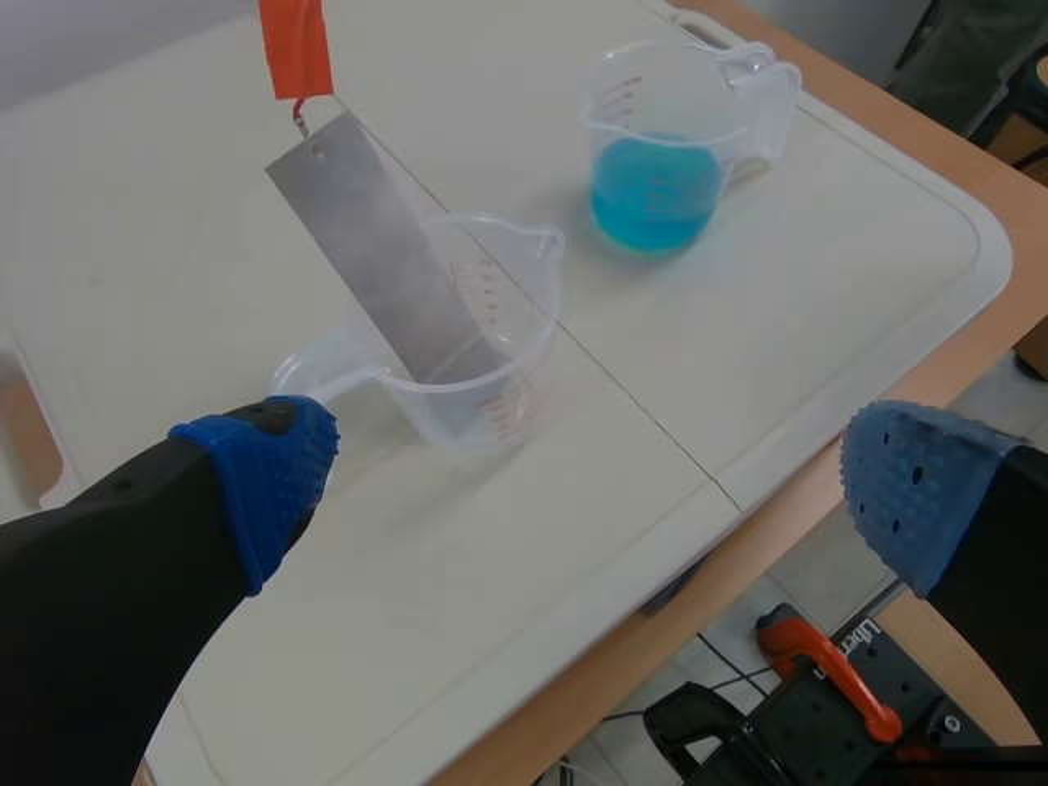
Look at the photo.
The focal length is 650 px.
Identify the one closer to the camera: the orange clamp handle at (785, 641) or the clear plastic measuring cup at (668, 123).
clear plastic measuring cup
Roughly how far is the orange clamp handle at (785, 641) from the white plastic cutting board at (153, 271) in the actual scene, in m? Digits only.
0.512
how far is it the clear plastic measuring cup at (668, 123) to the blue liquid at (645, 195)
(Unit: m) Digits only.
0.079
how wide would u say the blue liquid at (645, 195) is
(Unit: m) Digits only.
0.071
